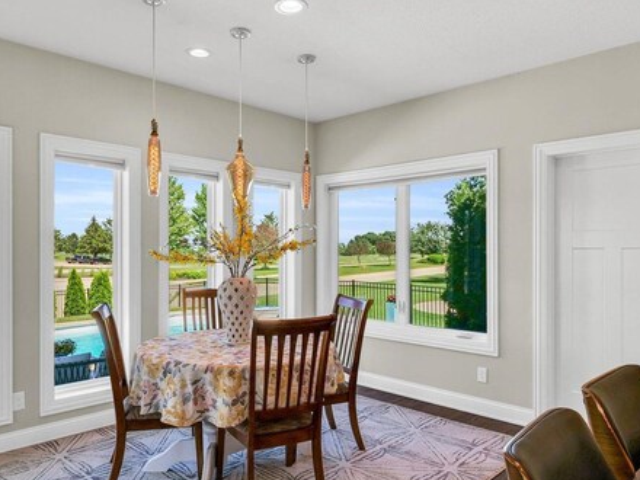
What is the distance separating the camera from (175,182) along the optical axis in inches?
167

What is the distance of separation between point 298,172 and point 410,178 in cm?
118

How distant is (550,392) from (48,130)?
407 cm

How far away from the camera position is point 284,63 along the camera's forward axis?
3740mm

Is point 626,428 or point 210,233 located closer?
point 626,428

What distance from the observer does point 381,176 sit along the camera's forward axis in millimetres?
4831

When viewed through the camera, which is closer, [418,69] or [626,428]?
[626,428]

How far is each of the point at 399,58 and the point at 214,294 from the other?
7.26 ft

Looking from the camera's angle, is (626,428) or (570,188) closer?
(626,428)

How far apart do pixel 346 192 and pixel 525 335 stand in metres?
2.24

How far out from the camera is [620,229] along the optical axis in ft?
11.9

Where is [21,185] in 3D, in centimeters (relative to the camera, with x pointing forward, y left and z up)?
(326, 200, 37)

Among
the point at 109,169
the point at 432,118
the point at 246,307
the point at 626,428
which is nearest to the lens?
the point at 626,428

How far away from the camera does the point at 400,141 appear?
4711 mm

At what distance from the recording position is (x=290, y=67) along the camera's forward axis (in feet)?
12.6

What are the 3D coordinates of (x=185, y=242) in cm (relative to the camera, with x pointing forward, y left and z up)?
(427, 116, -2)

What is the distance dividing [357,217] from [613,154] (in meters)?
2.32

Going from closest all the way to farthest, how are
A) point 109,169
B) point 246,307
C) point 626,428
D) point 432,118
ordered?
point 626,428, point 246,307, point 109,169, point 432,118

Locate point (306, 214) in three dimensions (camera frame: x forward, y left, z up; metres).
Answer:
(5.27, 0.15, 0.26)

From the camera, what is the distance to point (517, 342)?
3977 mm

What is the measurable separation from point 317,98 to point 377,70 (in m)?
0.82

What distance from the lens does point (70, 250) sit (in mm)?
3602

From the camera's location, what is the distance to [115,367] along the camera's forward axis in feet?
8.46
